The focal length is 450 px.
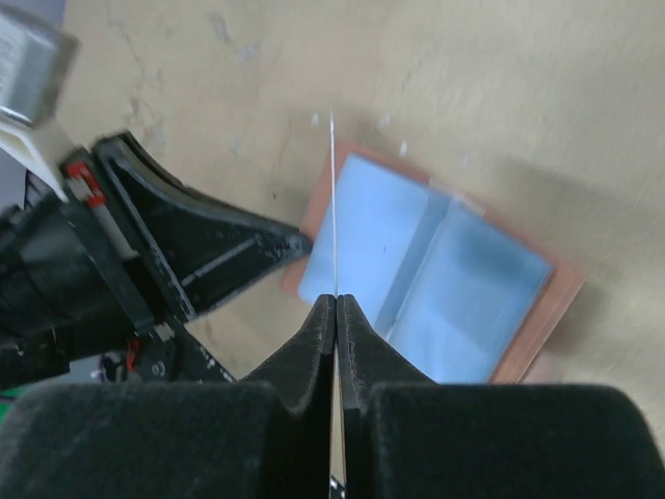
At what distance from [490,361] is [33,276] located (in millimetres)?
226

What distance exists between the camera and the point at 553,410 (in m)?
0.032

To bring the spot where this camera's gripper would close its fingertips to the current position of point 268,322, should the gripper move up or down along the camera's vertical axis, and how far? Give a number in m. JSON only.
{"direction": "down", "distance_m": 0.039}

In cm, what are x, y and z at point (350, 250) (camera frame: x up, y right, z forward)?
(0.0, 1.1, 26.5)

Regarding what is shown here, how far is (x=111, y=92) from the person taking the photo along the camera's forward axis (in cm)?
46.8

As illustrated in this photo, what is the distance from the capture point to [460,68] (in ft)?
0.771

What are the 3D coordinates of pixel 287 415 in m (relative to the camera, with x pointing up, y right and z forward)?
(-0.015, -0.004, 0.041)

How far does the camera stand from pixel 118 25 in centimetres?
44.6

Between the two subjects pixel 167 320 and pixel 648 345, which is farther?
pixel 167 320

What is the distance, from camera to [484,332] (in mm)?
223

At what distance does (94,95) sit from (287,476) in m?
0.548

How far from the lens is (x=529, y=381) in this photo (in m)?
0.226

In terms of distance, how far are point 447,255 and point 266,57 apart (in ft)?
0.646

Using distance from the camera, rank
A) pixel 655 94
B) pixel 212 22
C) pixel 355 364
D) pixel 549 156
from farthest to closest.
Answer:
pixel 212 22 > pixel 549 156 > pixel 655 94 > pixel 355 364

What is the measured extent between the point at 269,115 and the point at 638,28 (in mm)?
224

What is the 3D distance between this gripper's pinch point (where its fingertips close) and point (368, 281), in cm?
11.5

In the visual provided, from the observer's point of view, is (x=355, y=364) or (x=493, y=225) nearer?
(x=355, y=364)

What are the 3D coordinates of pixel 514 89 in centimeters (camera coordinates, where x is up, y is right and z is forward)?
(7.8, 8.9, 21.9)

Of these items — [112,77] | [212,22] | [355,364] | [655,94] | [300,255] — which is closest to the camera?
[355,364]

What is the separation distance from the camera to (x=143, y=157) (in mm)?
240

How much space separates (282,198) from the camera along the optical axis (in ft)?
1.072

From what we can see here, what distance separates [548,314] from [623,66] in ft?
0.371

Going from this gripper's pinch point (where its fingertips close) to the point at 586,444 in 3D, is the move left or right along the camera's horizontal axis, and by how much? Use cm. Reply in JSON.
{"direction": "right", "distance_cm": 1.6}

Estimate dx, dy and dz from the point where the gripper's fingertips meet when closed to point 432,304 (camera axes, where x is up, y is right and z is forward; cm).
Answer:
(-1.2, 5.3, 9.4)

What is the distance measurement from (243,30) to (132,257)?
0.667 feet

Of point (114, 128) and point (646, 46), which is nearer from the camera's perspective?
point (646, 46)

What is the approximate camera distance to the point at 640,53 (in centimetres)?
18.6
